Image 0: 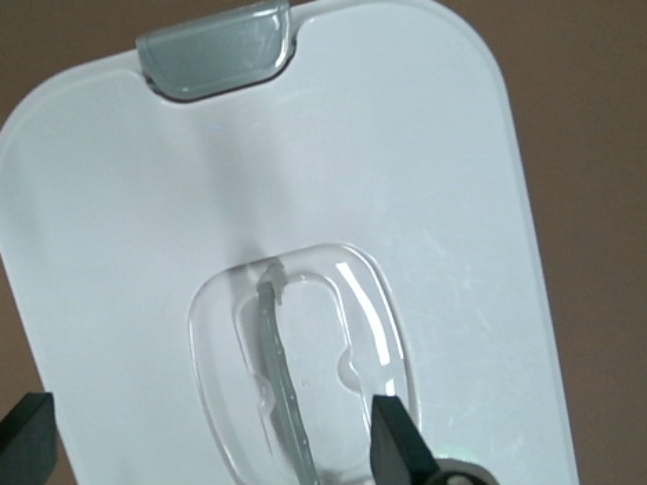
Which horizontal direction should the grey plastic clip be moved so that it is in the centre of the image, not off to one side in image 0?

Right.

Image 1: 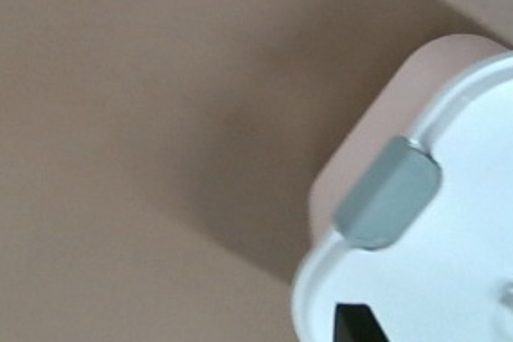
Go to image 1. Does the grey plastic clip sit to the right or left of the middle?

Right.

